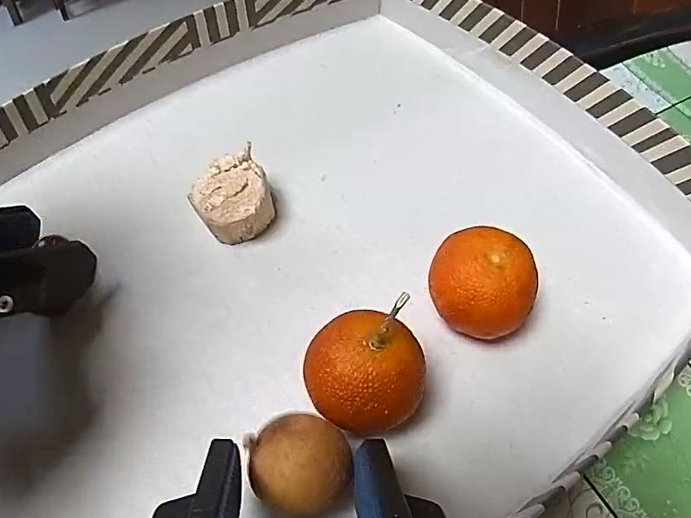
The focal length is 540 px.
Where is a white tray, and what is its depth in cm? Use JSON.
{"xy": [392, 127], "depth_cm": 20.6}
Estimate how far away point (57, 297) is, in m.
0.157
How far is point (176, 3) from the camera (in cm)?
230.2
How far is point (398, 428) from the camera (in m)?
0.143
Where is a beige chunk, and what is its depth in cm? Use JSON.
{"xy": [228, 197], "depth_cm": 17.3}
